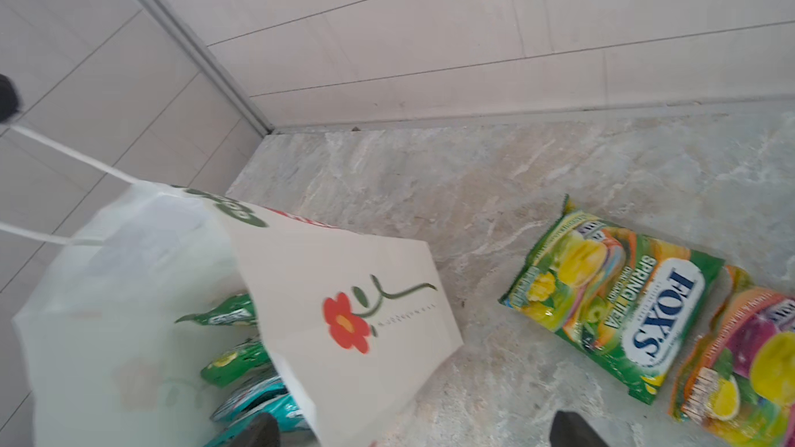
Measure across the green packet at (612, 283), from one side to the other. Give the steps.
Real span ≈ 11.7 cm
Edge pixels: (578, 347), (639, 233)
Span in the image = √((639 - 578)² + (347 - 233)²) = 129 px
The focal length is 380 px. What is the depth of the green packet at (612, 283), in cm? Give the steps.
Distance = focal length × real span / span in the image = 380 × 11.7 / 129 = 34.5 cm
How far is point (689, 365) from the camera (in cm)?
29.8
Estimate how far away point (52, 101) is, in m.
0.63
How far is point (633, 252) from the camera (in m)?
0.36
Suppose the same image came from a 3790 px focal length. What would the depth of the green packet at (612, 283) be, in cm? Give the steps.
Distance = focal length × real span / span in the image = 3790 × 11.7 / 129 = 343.7 cm
